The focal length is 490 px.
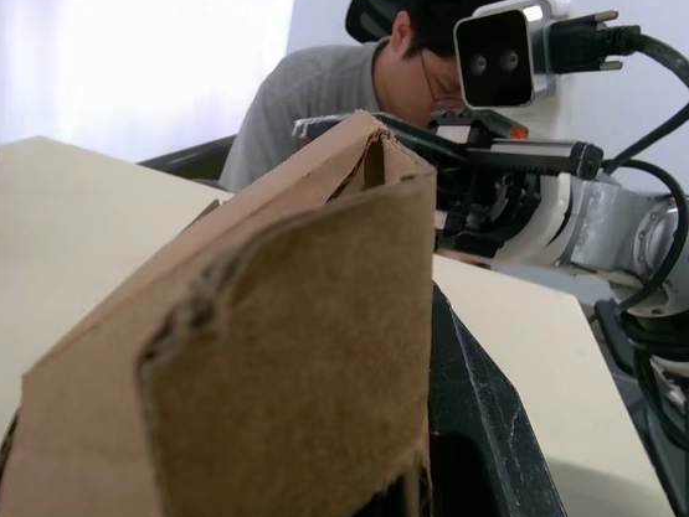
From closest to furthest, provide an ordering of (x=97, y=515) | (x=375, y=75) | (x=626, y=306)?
(x=97, y=515) → (x=626, y=306) → (x=375, y=75)

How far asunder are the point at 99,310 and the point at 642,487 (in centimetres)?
44.9

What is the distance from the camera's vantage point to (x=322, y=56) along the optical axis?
34.35 inches

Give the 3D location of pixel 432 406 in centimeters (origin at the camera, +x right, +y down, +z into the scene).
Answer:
(1.2, 1.9, 6.5)

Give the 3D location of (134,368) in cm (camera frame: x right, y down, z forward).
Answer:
(-2.1, 1.1, 4.8)

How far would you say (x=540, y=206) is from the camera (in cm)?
21.8

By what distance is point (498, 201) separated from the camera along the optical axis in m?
0.220

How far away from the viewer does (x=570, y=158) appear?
188 mm

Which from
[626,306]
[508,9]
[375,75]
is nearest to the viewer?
[508,9]

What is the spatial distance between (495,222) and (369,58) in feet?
2.333

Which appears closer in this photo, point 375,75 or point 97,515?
point 97,515

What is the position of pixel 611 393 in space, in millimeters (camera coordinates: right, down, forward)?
(264, 134, 489)

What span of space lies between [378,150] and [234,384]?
39 mm

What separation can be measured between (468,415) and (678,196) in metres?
0.264

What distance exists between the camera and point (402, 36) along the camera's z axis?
0.780 meters

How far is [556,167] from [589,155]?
0.041 ft

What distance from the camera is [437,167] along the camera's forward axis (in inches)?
8.77

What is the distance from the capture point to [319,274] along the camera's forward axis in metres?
0.054

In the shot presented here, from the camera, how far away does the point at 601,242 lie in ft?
0.847

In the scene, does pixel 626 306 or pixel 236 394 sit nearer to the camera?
pixel 236 394

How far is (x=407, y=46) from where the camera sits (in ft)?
2.535

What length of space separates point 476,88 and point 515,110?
23mm

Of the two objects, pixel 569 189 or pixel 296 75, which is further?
pixel 296 75
